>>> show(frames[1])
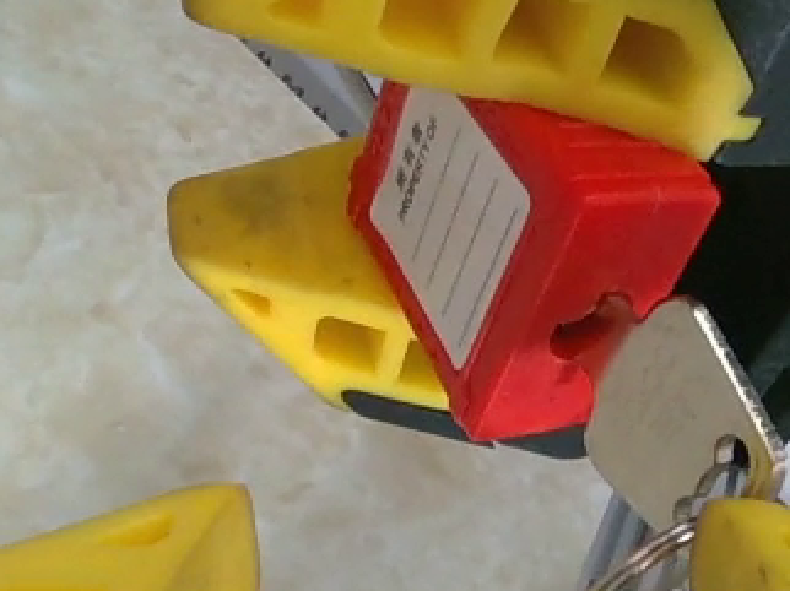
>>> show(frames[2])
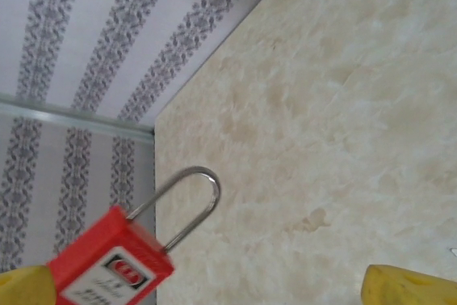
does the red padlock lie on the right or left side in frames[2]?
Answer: left
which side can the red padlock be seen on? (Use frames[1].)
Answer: right
